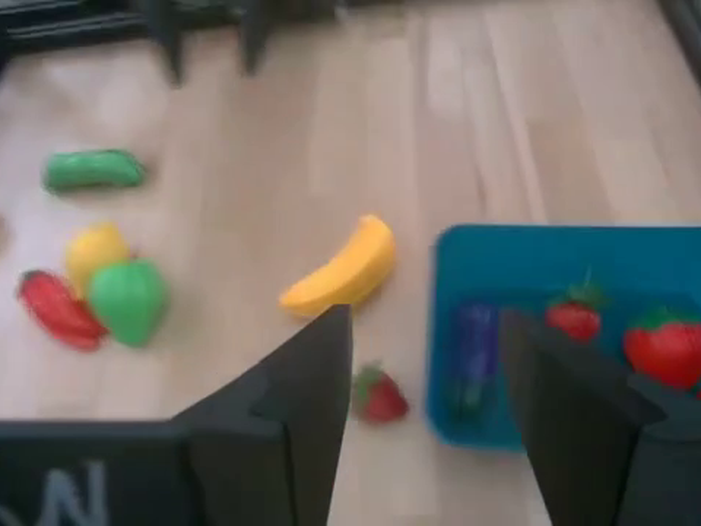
To be horizontally centred in the photo, the red pepper located at (62, 313) would need to move right.
The red pepper located at (62, 313), as compared with the banana located at (346, 278), is found further to the left in the image.
